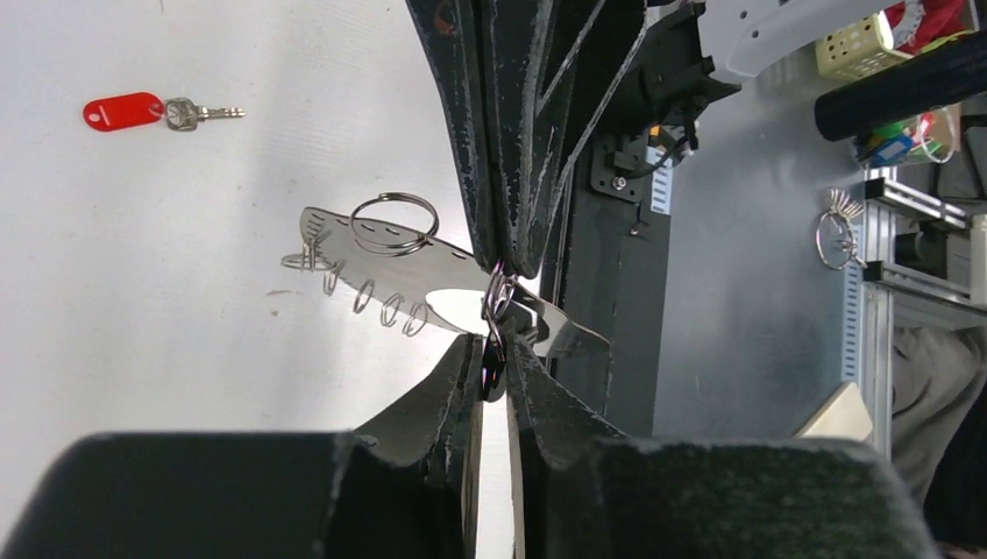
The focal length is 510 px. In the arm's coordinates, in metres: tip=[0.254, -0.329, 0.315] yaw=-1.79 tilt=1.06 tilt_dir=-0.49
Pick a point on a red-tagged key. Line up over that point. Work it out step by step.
Red-tagged key: pixel (114, 113)
Going straight down, the gripper lands at: (345, 344)
Gap right in the image: about -0.170 m
Gap up in the image: about 0.163 m
Image right, in the arm's axes = (cos(yaw), sin(yaw)) = (cos(-1.79), sin(-1.79)) = (-0.217, -0.976)
Image up, in the arm's axes = (-sin(yaw), cos(yaw)) = (0.976, -0.217)
Move = gap right * image right + gap up * image up = -0.170 * (-0.217, -0.976) + 0.163 * (0.976, -0.217) = (0.196, 0.131) m
New position = tip + move = (0.254, -0.329) + (0.196, 0.131) = (0.450, -0.198) m
Length of the move = sqrt(0.196^2 + 0.131^2) = 0.236 m
Already lined up (within 0.02 m)? 0.236 >= 0.02, so no
